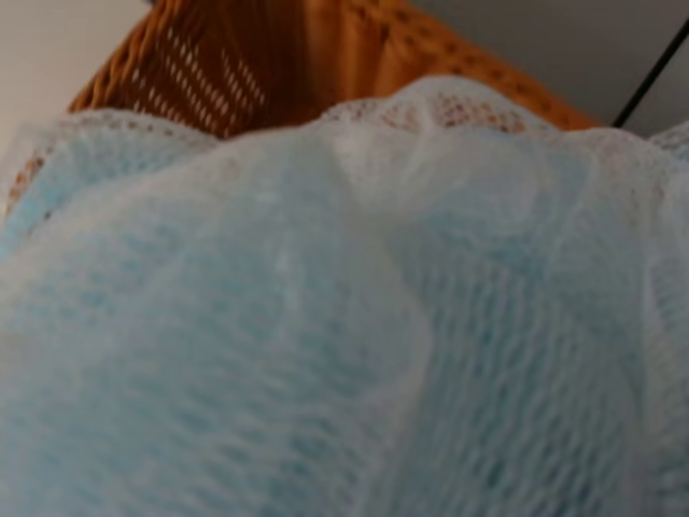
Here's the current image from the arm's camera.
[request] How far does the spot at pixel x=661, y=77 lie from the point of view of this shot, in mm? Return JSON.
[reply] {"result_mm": 363}
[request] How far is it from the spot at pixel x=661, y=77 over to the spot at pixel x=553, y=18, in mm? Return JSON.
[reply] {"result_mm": 67}
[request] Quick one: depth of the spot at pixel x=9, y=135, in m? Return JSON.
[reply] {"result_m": 0.380}
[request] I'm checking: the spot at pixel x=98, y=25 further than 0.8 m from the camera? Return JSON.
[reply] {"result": false}
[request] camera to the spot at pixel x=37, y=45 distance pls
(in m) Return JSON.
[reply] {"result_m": 0.385}
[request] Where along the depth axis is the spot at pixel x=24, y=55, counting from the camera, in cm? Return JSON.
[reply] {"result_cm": 38.5}
